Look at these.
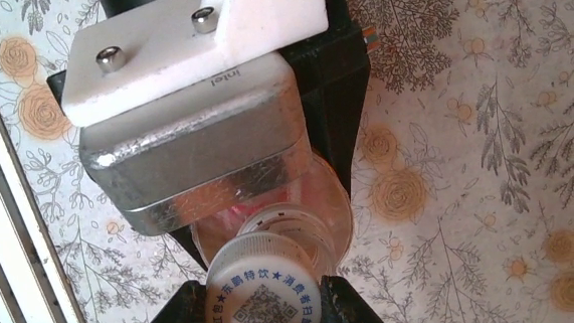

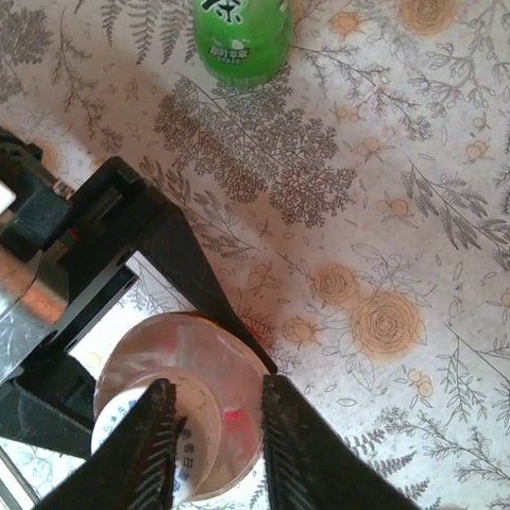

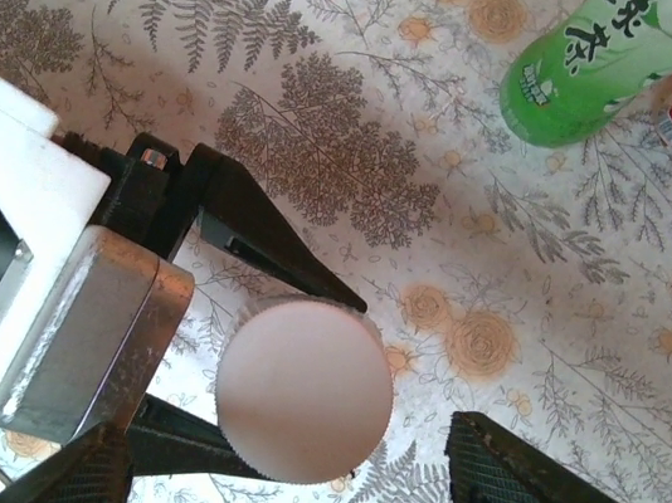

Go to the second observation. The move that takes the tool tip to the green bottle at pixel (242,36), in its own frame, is 1.5 cm right, 7.9 cm up and 20.3 cm forward.
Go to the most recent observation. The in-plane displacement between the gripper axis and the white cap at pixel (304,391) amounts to 0.3 cm right and 0.3 cm up.
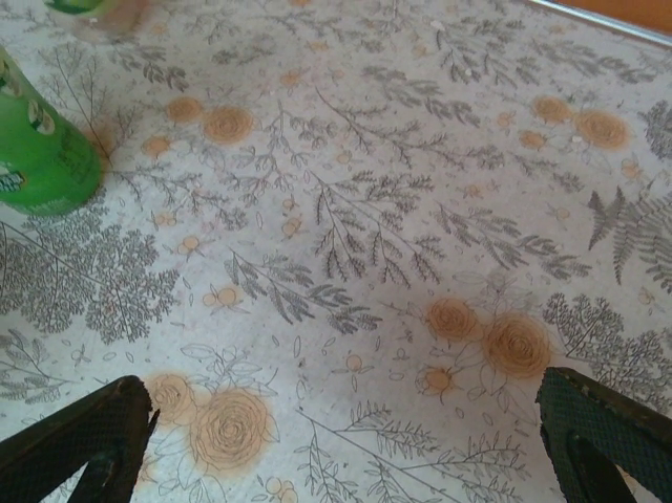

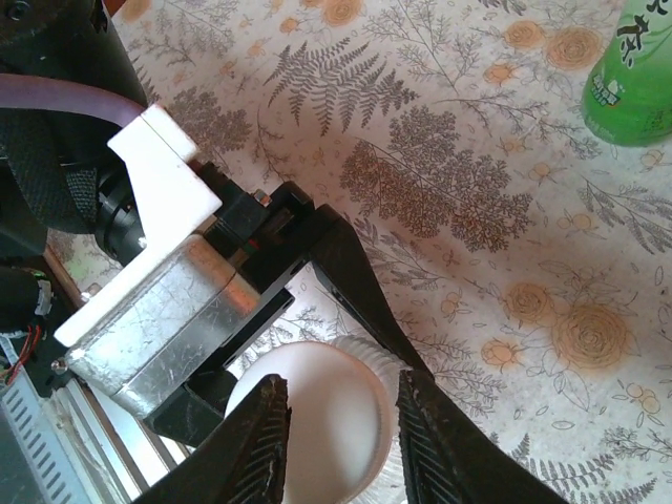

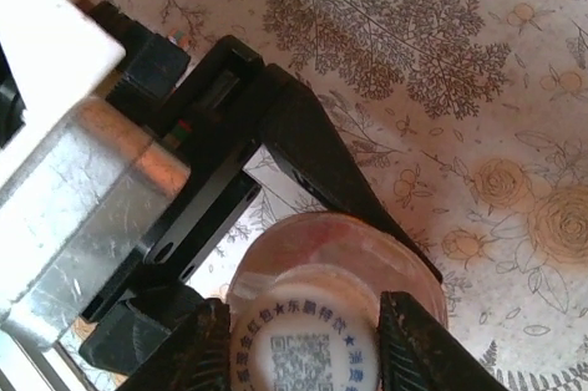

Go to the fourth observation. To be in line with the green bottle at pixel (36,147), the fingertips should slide 17.9 cm left.
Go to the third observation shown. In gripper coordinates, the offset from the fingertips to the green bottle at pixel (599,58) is 14.8 cm right, 6.0 cm up and 18.0 cm forward.
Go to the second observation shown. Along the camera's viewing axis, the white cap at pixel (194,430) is 9.6 cm out.
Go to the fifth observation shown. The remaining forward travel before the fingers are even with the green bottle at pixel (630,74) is 17.8 cm.
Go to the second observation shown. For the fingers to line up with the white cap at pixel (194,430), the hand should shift 0.6 cm left.
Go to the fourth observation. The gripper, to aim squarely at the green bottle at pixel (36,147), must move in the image up.
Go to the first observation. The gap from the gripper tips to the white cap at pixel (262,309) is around 0.3 cm.
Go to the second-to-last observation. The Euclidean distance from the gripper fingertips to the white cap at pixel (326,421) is 0.8 cm.
